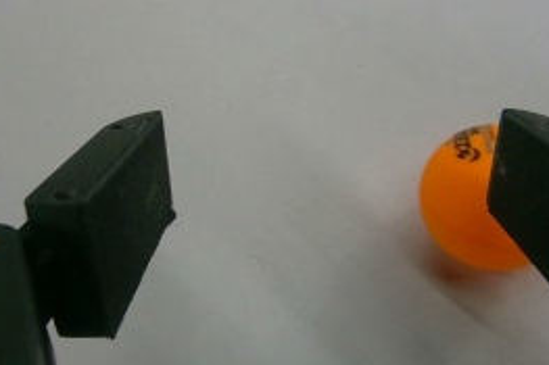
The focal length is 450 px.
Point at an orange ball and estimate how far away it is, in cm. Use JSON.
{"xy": [466, 211], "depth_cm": 11.7}
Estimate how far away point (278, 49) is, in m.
0.198
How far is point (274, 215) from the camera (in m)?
0.156
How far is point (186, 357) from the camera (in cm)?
13.6
